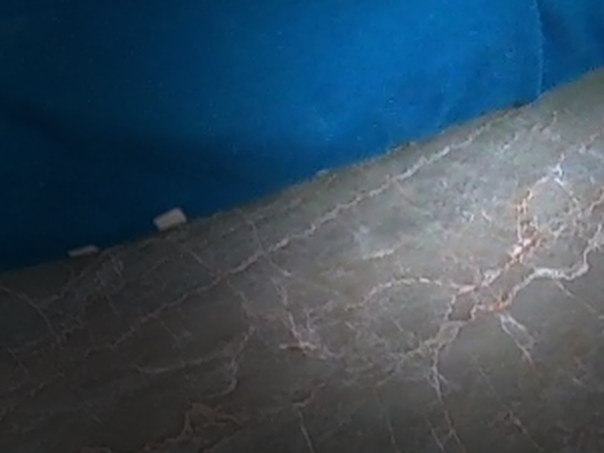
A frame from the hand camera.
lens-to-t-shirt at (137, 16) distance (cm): 17.1
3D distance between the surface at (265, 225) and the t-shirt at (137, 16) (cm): 5.9
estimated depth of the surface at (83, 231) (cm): 17.7
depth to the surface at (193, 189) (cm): 17.9
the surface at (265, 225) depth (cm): 19.4
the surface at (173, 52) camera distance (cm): 16.9
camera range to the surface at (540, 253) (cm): 18.6
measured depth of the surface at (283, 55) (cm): 17.2
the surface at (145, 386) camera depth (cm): 16.9
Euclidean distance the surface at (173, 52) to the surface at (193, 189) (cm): 3.1
